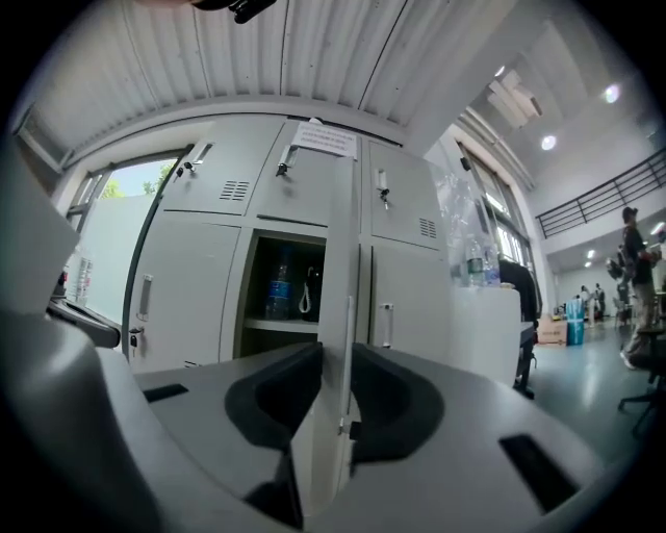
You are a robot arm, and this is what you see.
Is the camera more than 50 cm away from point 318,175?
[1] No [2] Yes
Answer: 1
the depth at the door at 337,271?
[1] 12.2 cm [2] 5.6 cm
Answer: 1
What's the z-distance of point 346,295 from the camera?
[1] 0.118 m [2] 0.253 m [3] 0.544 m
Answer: 1
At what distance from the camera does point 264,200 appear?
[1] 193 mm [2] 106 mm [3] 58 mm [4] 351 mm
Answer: 4
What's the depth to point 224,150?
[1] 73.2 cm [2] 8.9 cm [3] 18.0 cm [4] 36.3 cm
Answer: 4
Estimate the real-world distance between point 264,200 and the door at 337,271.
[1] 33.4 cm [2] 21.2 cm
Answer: 1
